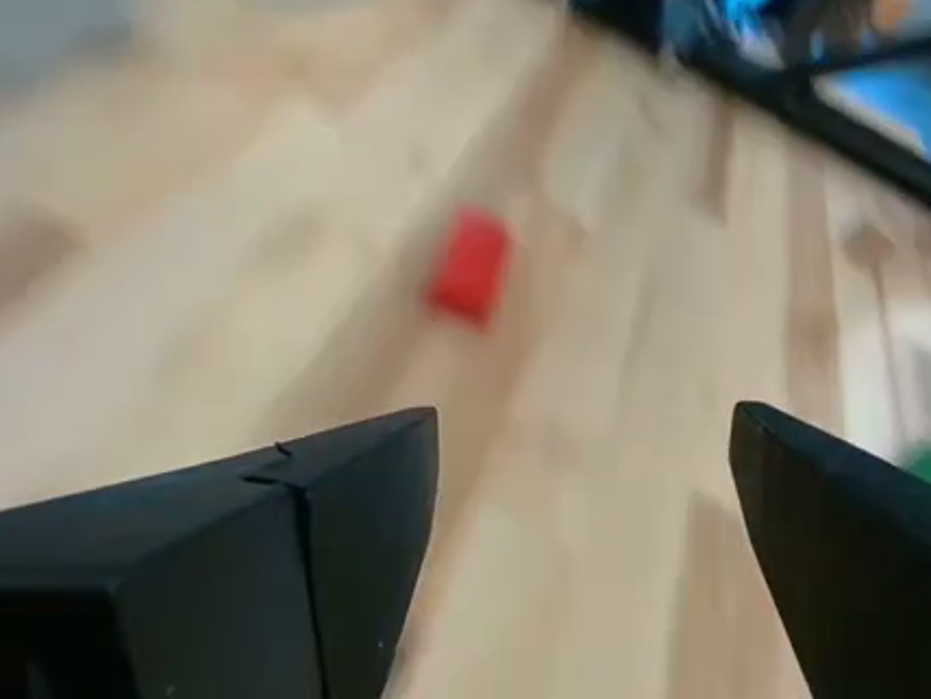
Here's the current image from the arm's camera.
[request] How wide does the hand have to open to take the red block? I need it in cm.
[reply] 2.9 cm
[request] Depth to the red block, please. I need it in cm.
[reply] 32.2 cm
